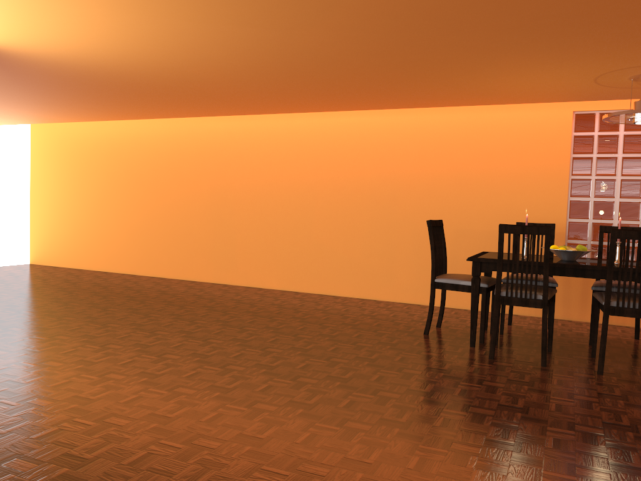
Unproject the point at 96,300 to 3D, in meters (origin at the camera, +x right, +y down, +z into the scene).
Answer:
(-1.90, 0.51, 4.72)

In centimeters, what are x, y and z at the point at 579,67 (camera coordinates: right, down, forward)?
(149, -99, 319)

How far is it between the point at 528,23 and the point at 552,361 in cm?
191

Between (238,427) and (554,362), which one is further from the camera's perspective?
(554,362)

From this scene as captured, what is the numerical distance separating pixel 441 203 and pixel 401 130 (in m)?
0.77

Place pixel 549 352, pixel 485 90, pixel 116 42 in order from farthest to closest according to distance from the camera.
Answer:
1. pixel 485 90
2. pixel 549 352
3. pixel 116 42

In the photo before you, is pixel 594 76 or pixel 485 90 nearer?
pixel 594 76

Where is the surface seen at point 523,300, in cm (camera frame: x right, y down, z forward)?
(117, 35, 322)

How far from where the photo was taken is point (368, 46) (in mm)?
2931

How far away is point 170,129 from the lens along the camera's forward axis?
6187 millimetres

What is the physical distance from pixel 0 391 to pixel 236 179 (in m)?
3.69

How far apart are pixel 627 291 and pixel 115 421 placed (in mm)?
3176

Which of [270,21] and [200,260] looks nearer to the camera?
[270,21]

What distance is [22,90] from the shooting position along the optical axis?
14.7 feet

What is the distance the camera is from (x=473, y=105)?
174 inches

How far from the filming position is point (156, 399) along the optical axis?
241 centimetres

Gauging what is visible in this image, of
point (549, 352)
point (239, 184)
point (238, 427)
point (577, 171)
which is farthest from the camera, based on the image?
point (239, 184)

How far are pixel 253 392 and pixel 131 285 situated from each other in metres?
3.52

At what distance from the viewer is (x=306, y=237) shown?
5.56 metres

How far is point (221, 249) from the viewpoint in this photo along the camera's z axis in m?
5.97

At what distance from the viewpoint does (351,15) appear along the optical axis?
2.47 m

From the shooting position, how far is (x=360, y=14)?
96.6 inches

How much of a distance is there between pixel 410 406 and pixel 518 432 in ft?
1.50
